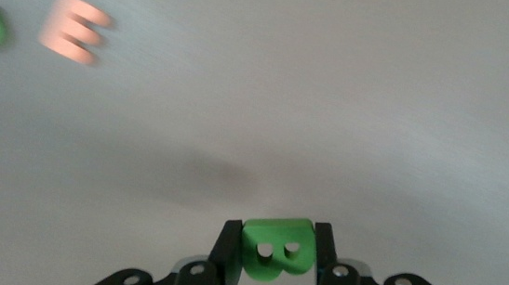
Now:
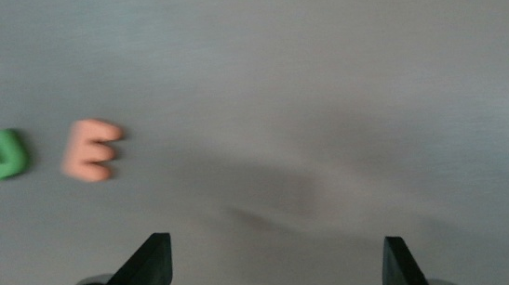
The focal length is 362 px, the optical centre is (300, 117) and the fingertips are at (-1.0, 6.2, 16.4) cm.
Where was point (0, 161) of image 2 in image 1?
out of view
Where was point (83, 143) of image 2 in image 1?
[67, 15]
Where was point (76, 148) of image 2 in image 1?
[59, 17]
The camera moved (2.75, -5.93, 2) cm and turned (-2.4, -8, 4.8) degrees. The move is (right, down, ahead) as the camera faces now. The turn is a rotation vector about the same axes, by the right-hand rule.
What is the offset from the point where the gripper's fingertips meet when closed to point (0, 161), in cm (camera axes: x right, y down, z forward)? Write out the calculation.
In image 1: out of view, so can't triangulate
Estimated depth ≈ 19.5 cm
Right of the camera ≈ -16.4 cm
Down from the camera ≈ 2.4 cm
From the fingertips = (right, down, depth) - fingertips = (-16.4, 2.4, 19.5) - (-1.0, 6.2, 16.4) = (-15.4, -3.8, 3.1) cm
Between the fingers? no
